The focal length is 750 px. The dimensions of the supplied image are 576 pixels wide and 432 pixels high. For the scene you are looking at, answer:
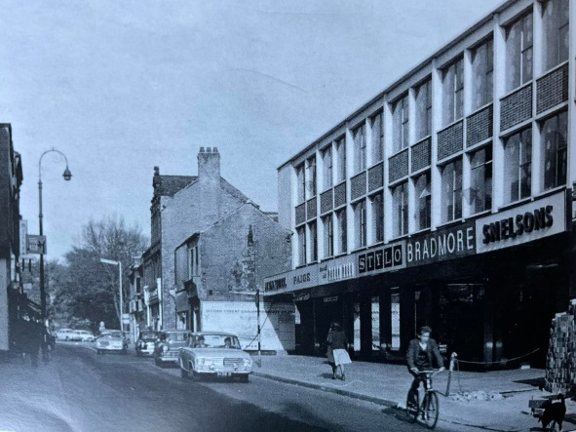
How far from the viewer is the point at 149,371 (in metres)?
23.0

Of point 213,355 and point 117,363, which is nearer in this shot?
point 213,355

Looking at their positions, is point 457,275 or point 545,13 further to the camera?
point 457,275

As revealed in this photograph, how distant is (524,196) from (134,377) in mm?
10412

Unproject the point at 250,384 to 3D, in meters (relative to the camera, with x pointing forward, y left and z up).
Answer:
(18.65, 0.92, -4.17)

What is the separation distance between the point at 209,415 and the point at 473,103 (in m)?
10.2

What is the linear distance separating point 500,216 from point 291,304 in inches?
649

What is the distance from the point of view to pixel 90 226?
29.7ft

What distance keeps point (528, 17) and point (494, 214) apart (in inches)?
172

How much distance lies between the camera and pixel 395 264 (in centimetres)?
2121

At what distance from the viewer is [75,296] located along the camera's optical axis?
45.3 feet

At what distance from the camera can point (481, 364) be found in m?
18.8

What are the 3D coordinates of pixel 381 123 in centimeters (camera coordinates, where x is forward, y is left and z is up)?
(2097, -260, 257)

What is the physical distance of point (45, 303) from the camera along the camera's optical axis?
16.1 meters

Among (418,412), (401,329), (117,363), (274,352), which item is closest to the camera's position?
(418,412)

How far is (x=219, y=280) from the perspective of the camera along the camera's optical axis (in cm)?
3390

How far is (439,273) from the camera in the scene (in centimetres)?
2020

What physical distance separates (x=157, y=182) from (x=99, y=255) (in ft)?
6.13

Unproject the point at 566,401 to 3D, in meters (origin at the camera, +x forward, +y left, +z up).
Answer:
(10.43, -3.85, -2.56)

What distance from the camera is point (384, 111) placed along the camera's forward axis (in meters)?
20.2

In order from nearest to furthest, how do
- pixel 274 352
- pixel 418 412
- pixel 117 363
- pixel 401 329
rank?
pixel 418 412 → pixel 401 329 → pixel 117 363 → pixel 274 352

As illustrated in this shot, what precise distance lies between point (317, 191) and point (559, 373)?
56.9 ft
